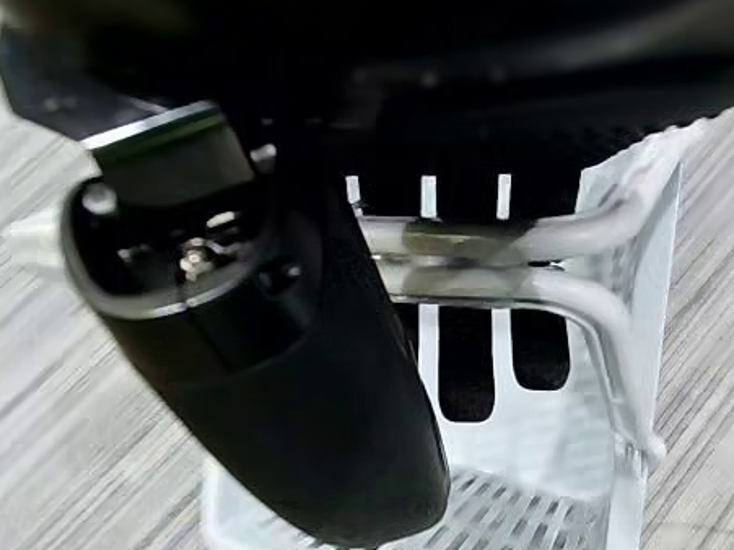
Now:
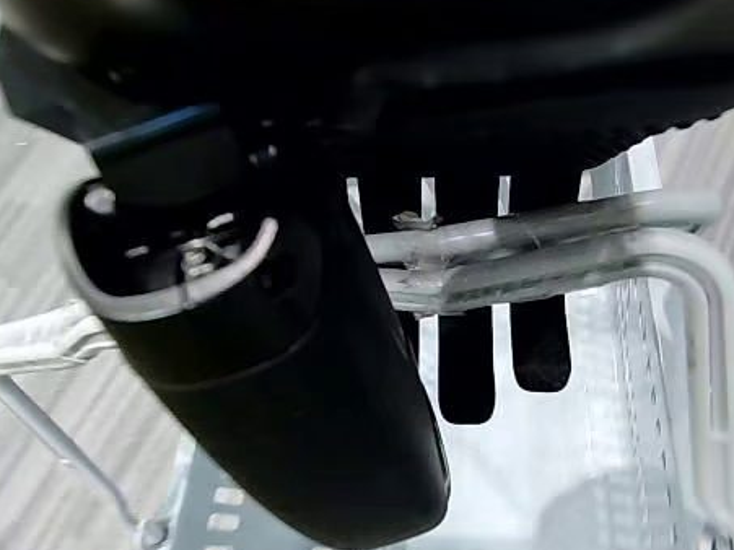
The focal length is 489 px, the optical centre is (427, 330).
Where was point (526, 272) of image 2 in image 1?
moved
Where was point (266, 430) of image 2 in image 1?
on the gripper
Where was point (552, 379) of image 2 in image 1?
on the gripper
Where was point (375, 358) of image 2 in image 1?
on the gripper
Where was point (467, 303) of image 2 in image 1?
on the gripper
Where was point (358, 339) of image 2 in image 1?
on the gripper
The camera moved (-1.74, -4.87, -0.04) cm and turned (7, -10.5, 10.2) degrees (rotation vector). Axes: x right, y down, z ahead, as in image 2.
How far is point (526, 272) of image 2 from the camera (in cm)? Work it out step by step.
In image 1: it moved, so can't triangulate
Depth ~ 8.6 cm
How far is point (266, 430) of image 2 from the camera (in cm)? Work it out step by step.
In image 1: it moves with the camera, so can't triangulate
Depth ~ 6.2 cm
